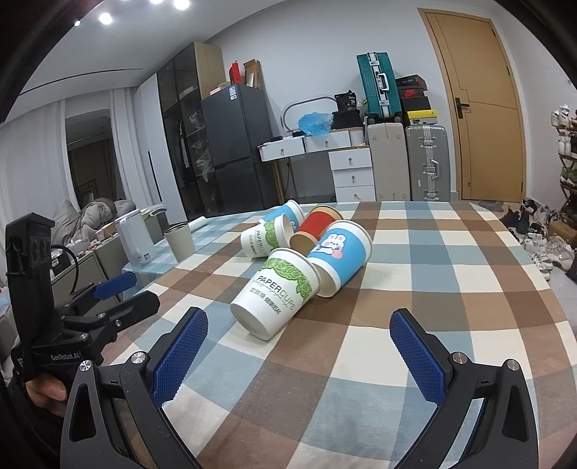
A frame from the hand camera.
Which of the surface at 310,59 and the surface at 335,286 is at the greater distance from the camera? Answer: the surface at 310,59
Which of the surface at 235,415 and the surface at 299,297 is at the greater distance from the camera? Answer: the surface at 299,297
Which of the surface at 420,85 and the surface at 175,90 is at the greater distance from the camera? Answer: the surface at 175,90
